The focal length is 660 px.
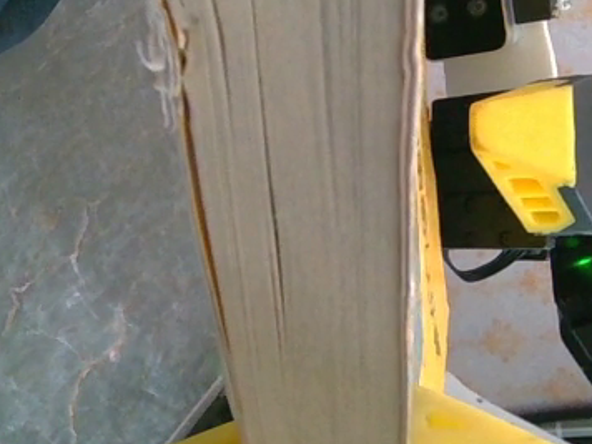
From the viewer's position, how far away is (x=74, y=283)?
0.389 metres

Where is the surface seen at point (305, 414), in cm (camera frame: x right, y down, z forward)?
(0.1, 1.7, 5.9)

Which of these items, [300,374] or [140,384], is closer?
[300,374]

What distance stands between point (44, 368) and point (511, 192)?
0.875 ft

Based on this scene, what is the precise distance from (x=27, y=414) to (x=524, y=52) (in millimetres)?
301

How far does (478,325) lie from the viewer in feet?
2.555

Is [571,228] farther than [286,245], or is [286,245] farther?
[571,228]

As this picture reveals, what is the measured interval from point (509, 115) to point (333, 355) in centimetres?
16.5

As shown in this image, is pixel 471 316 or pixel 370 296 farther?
pixel 471 316

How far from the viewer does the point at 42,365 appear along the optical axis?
35.9cm

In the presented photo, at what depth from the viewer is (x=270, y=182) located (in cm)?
5.4

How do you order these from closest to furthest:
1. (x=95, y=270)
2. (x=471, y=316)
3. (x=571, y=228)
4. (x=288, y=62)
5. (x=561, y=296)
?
1. (x=288, y=62)
2. (x=571, y=228)
3. (x=561, y=296)
4. (x=95, y=270)
5. (x=471, y=316)

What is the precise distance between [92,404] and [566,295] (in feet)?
0.898

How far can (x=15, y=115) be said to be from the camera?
36.7 cm

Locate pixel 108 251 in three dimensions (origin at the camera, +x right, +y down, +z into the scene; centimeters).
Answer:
(-11.7, 1.8, 42.0)

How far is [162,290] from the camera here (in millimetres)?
462

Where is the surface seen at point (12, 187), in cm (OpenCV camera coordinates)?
(-15.2, -1.9, 35.8)

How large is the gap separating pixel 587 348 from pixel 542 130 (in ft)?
0.642

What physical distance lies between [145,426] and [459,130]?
280 mm

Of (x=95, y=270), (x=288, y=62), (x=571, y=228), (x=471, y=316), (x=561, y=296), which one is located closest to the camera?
(x=288, y=62)

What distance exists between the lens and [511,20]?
27.3cm

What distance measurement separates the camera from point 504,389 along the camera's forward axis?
79.7 centimetres

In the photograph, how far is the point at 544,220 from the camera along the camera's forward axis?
22.7 cm
